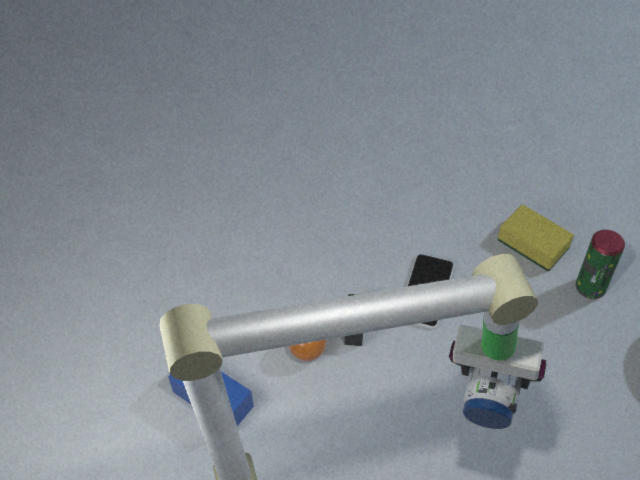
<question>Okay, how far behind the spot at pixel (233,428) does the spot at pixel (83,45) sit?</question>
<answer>The spot at pixel (83,45) sits 0.89 m further back.</answer>
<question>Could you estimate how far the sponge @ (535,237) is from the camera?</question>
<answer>Depth: 1.57 m.</answer>
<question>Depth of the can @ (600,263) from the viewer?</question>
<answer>Close to 1.45 m.</answer>
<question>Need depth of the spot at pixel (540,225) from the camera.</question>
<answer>I'd say 1.58 m.</answer>
